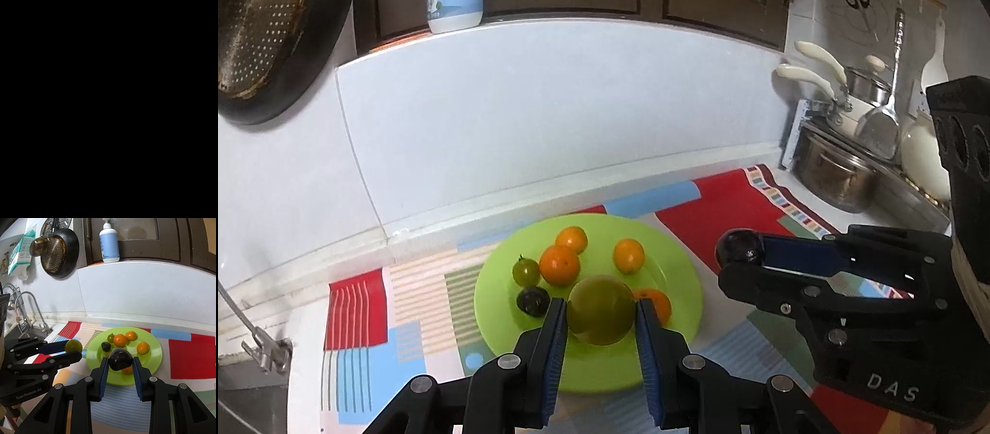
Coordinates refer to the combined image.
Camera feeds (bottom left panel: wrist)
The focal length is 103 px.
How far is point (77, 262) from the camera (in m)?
0.289
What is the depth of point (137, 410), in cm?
16.6
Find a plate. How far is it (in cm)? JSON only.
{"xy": [154, 357], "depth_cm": 25.8}
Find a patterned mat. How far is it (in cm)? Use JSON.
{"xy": [192, 356], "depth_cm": 25.7}
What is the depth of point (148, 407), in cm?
16.8
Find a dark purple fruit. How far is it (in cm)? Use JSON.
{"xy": [120, 361], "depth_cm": 10.8}
